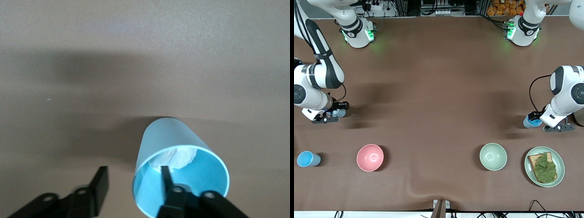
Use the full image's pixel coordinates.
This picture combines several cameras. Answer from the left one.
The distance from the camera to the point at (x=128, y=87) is 0.194 metres.
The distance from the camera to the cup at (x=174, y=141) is 0.133 metres.
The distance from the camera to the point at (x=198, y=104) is 0.203 metres.
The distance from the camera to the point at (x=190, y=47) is 0.182 metres.
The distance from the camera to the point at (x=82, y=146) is 0.216 metres.
